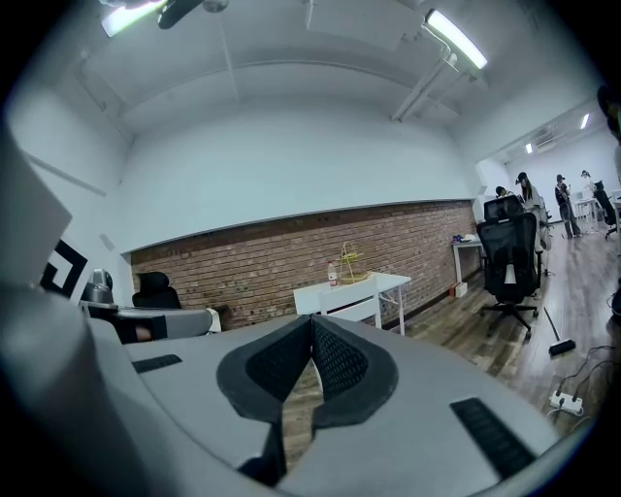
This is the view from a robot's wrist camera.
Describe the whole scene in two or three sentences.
A wide fisheye view shows an indoor workspace with white upper walls, ceiling lights and a white table holding a bottle and a yellow object. Black office chairs stand around the room, and several people are in the background on the right. Parts of a grey and black gripper fill the foreground.
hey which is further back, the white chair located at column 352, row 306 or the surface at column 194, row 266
As for the white chair located at column 352, row 306 and the surface at column 194, row 266, the farther away is the surface at column 194, row 266.
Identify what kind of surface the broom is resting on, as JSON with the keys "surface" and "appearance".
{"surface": "floor", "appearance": "wood-look planks"}
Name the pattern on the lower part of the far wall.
Brick pattern
